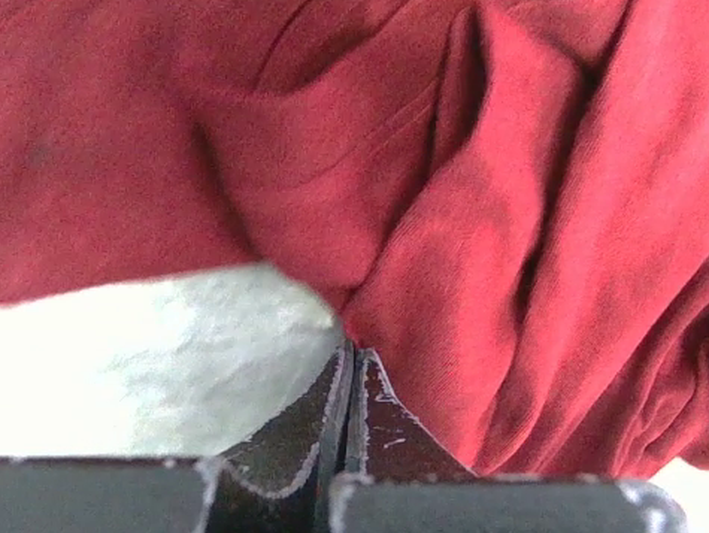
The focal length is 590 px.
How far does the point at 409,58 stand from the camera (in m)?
0.128

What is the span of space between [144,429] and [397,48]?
102 mm

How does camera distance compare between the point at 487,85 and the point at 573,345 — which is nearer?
the point at 487,85

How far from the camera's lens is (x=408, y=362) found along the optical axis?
0.472ft

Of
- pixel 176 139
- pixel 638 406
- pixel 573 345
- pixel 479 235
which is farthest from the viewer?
pixel 638 406

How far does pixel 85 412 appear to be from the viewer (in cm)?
12.7

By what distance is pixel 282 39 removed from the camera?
0.118m

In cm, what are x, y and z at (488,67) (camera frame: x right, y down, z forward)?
(3.0, -4.4, 13.0)

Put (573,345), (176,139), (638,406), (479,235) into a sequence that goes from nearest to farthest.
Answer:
(176,139), (479,235), (573,345), (638,406)

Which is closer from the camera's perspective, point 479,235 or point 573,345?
point 479,235

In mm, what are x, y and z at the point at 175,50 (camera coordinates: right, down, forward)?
(-33, -40, 111)

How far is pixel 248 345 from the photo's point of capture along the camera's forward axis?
0.467 ft

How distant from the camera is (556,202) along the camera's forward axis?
0.148 meters

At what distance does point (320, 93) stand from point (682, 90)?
0.330 feet

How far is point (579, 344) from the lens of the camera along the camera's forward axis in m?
0.170

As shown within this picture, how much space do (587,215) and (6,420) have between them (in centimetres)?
14.2

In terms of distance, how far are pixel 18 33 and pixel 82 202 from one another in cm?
2.9

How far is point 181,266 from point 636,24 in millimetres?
120

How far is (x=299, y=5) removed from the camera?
0.385ft

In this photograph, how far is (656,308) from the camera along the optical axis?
0.175 m

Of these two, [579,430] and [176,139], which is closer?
[176,139]

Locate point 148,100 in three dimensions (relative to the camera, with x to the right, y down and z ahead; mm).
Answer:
(-38, -31, 112)

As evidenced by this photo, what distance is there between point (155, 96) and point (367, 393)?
0.224 feet
